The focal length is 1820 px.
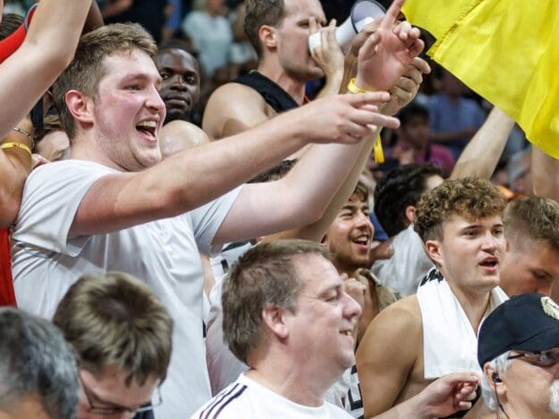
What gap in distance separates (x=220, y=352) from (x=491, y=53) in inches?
50.3

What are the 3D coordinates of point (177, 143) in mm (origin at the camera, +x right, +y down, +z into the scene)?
(-366, -239, 6525)

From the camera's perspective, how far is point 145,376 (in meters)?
3.72

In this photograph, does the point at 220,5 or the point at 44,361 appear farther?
the point at 220,5

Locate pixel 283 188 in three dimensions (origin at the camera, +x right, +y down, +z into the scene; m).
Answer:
(0.01, -0.06, 5.35)

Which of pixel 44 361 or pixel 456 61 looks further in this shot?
pixel 456 61

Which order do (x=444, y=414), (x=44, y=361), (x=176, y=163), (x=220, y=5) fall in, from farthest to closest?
(x=220, y=5) → (x=444, y=414) → (x=176, y=163) → (x=44, y=361)

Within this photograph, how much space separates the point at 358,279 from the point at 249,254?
5.67ft

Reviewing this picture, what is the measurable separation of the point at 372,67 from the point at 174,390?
1.04 m

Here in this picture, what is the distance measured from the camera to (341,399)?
6.18 meters

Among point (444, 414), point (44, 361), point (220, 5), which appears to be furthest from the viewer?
point (220, 5)

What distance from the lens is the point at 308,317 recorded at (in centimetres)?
472

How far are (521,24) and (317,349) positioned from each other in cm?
162

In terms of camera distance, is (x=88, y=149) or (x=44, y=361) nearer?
(x=44, y=361)

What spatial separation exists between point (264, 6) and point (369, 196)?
3.04 ft

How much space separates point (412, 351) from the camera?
19.7ft

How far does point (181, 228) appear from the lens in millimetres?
5254

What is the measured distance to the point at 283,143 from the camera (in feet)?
15.0

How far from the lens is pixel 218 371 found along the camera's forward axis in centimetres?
577

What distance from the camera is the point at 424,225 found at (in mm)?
6343

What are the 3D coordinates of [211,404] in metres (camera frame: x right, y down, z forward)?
(-0.17, 0.50, 4.69)

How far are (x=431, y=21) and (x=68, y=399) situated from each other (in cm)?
286

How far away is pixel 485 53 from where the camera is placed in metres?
5.79
